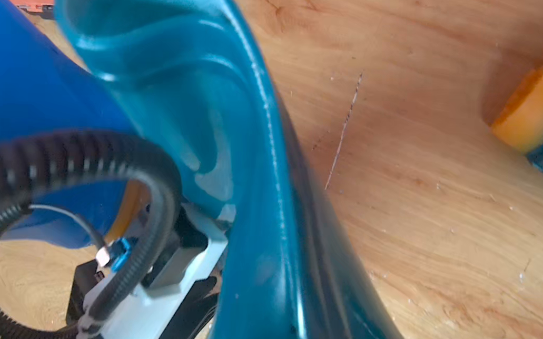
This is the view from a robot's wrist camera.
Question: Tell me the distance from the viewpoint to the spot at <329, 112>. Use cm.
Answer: 36

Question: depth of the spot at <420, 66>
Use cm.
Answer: 36

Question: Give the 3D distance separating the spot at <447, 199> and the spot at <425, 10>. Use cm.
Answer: 18

